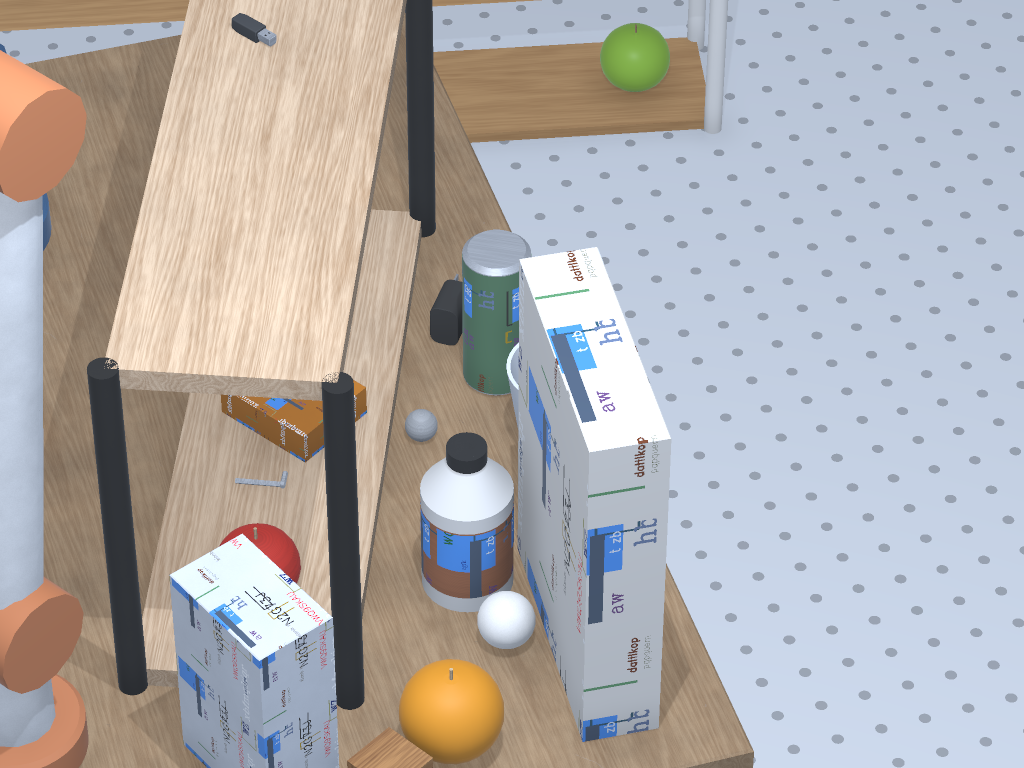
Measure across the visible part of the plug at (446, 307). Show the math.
Real size ~ 5.1 cm
Edge pixels: (446, 280), (446, 344)
Size in pixels = 344 - 280 = 64 px
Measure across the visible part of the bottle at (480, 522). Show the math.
Real size ~ 6.7 cm
Edge pixels: (421, 522), (513, 522)
Size in pixels = 513 - 421 = 92 px
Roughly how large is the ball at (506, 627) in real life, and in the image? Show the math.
Real size ~ 4.2 cm
Edge pixels: (506, 591), (506, 648)
Size in pixels = 648 - 591 = 57 px
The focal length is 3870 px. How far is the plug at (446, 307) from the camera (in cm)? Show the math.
Depth = focal length * real size / size in pixels = 3870 * 5.1 / 64 = 308.4 cm
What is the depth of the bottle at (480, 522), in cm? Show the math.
Depth = focal length * real size / size in pixels = 3870 * 6.7 / 92 = 281.8 cm
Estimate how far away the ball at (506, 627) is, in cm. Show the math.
Depth = focal length * real size / size in pixels = 3870 * 4.2 / 57 = 285.2 cm
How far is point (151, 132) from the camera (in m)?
3.273
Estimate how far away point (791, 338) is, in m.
4.183
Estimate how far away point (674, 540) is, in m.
3.964
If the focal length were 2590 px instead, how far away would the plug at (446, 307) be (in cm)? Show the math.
Depth = focal length * real size / size in pixels = 2590 * 5.1 / 64 = 206.4 cm
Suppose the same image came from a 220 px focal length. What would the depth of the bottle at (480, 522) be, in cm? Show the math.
Depth = focal length * real size / size in pixels = 220 * 6.7 / 92 = 16.0 cm
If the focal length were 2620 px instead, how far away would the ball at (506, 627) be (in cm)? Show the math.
Depth = focal length * real size / size in pixels = 2620 * 4.2 / 57 = 193.1 cm
